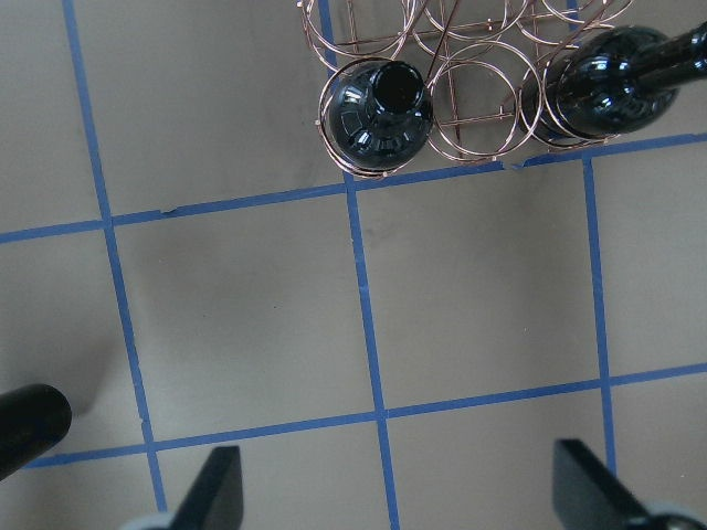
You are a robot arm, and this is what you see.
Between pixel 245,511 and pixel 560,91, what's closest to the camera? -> pixel 560,91
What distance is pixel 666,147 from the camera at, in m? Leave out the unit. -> 0.510
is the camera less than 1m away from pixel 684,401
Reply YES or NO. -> YES
